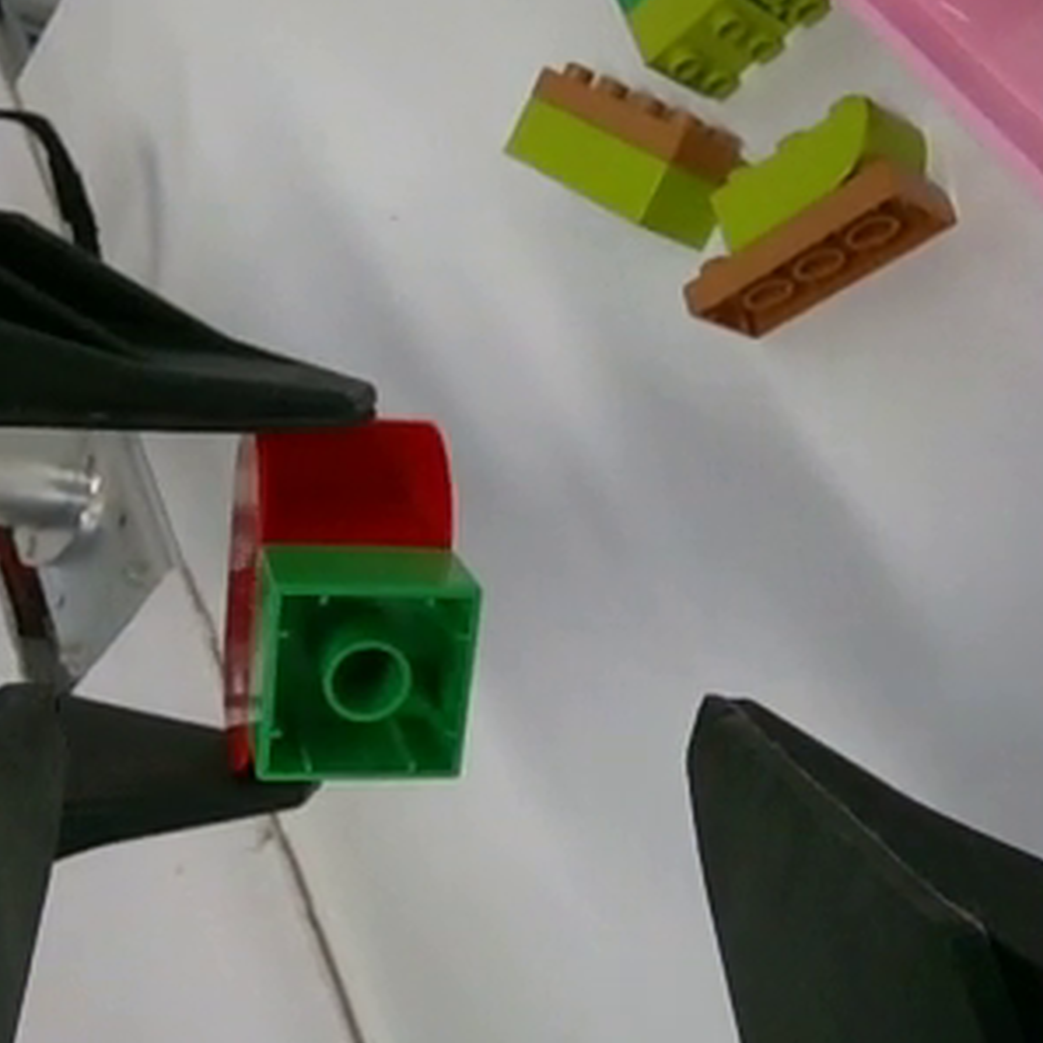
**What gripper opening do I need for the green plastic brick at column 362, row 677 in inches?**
1.3

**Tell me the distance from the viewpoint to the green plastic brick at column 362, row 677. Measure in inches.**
8.3

